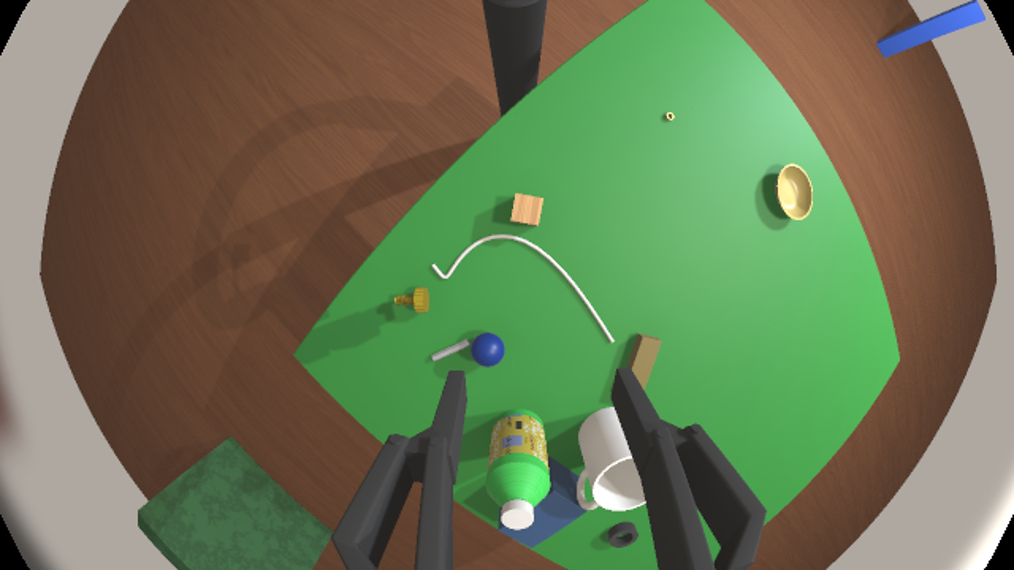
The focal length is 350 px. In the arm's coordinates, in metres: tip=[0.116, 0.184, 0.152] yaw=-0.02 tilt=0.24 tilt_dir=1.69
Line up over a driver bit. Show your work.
Driver bit: pixel (450, 350)
Spot straight below the gripper: (527, 295)
Error right in the image ≈ -0.093 m
Error up in the image ≈ -0.067 m
Image right, in the arm's axes = (cos(yaw), sin(yaw)) = (cos(-0.02), sin(-0.02)) = (1.000, -0.020)
Image up, in the arm's axes = (-sin(yaw), cos(yaw)) = (0.020, 1.000)
Move = error right × image right + error up × image up = -0.093 × (1.000, -0.020) + (-0.067) × (0.020, 1.000) = (-0.094, -0.065) m
Goal = tip + move = (0.116, 0.184) + (-0.094, -0.065) = (0.022, 0.119) m
Length of the move = √((-0.094)² + (-0.065)²) = 0.114 m
Lined up before moving (within 0.02 m)? 0.114 ≥ 0.02, so no
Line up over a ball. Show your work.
Ball: pixel (487, 349)
Spot straight below the gripper: (527, 295)
Error right in the image ≈ -0.046 m
Error up in the image ≈ -0.054 m
Image right, in the arm's axes = (cos(yaw), sin(yaw)) = (cos(-0.02), sin(-0.02)) = (1.000, -0.020)
Image up, in the arm's axes = (-sin(yaw), cos(yaw)) = (0.020, 1.000)
Move = error right × image right + error up × image up = -0.046 × (1.000, -0.020) + (-0.054) × (0.020, 1.000) = (-0.047, -0.053) m
Goal = tip + move = (0.116, 0.184) + (-0.047, -0.053) = (0.069, 0.131) m
Length of the move = √((-0.047)² + (-0.053)²) = 0.071 m
Lined up before moving (within 0.02 m)? 0.071 ≥ 0.02, so no
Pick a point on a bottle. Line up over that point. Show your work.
Bottle: pixel (517, 466)
Spot straight below the gripper: (527, 295)
Error right in the image ≈ -0.012 m
Error up in the image ≈ -0.151 m
Image right, in the arm's axes = (cos(yaw), sin(yaw)) = (cos(-0.02), sin(-0.02)) = (1.000, -0.020)
Image up, in the arm's axes = (-sin(yaw), cos(yaw)) = (0.020, 1.000)
Move = error right × image right + error up × image up = -0.012 × (1.000, -0.020) + (-0.151) × (0.020, 1.000) = (-0.015, -0.151) m
Goal = tip + move = (0.116, 0.184) + (-0.015, -0.151) = (0.101, 0.033) m
Length of the move = √((-0.015)² + (-0.151)²) = 0.152 m
Lined up before moving (within 0.02 m)? 0.152 ≥ 0.02, so no
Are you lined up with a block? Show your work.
Block: pixel (526, 209)
Spot straight below the gripper: (527, 295)
Error right in the image ≈ -0.003 m
Error up in the image ≈ 0.096 m
Image right, in the arm's axes = (cos(yaw), sin(yaw)) = (cos(-0.02), sin(-0.02)) = (1.000, -0.020)
Image up, in the arm's axes = (-sin(yaw), cos(yaw)) = (0.020, 1.000)
Move = error right × image right + error up × image up = -0.003 × (1.000, -0.020) + 0.096 × (0.020, 1.000) = (-0.001, 0.096) m
Goal = tip + move = (0.116, 0.184) + (-0.001, 0.096) = (0.115, 0.280) m
Length of the move = √((-0.001)² + 0.096²) = 0.096 m
Lined up (within 0.02 m)? 0.096 ≥ 0.02, so no
